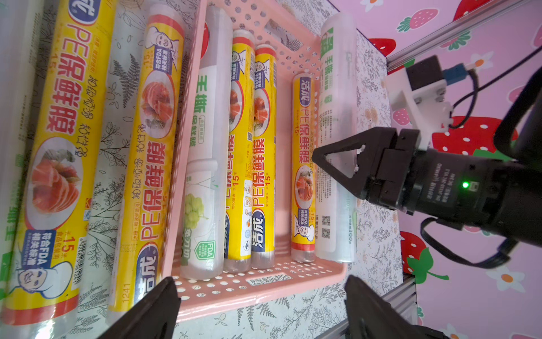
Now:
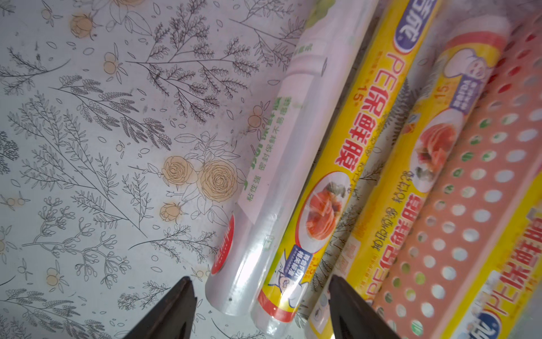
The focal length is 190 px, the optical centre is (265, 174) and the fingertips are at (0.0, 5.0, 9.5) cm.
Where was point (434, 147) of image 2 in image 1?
[153, 100]
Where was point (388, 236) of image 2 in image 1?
[142, 183]
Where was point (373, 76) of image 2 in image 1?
[60, 44]
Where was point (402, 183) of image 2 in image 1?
[140, 135]
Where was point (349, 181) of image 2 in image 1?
[72, 144]
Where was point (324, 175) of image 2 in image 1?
[40, 145]
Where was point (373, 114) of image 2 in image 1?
[72, 78]
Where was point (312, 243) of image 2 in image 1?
[48, 219]
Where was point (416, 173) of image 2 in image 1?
[147, 124]
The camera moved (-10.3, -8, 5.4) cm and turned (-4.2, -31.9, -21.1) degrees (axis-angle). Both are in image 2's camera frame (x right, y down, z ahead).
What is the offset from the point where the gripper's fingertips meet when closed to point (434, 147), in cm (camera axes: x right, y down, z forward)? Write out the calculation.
In image 1: (153, 100)
Lens distortion: small
Corrected for the turn = (153, 100) rotated by (4.2, 31.9, 21.1) degrees = (299, 78)
Parallax in x = 299 − 434 = -135 px
Pixels from centre = 299 − 265 = 34 px
Depth = (focal length × move right − pixels from centre × move ahead) / parallax = (190 × (-10.3) − 34 × 5.4) / (-135) = (-1957 − 183.6) / (-135) = -2140.6 / (-135) = 15.9 cm
Right of the camera ≈ 14.3 cm
Down from the camera ≈ -2.2 cm
Offset = (right, down, depth) − fingertips = (14.3, -2.2, 15.9) − (0.0, 5.0, 9.5) = (14.3, -7.2, 6.4) cm
Between the fingers? no
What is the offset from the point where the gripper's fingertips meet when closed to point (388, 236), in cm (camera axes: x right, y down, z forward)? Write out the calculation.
In image 1: (142, 183)
Lens distortion: small
Corrected for the turn = (142, 183) rotated by (4.2, 31.9, 21.1) degrees = (266, 148)
Parallax in x = 266 − 388 = -122 px
Pixels from centre = 266 − 265 = 1 px
Depth = (focal length × move right − pixels from centre × move ahead) / parallax = (190 × (-10.3) − 1 × 5.4) / (-122) = (-1957 − 5.4) / (-122) = -1962.4 / (-122) = 16.1 cm
Right of the camera ≈ 10.5 cm
Down from the camera ≈ 4.9 cm
Offset = (right, down, depth) − fingertips = (10.5, 4.9, 16.1) − (0.0, 5.0, 9.5) = (10.5, -0.1, 6.6) cm
Between the fingers? no
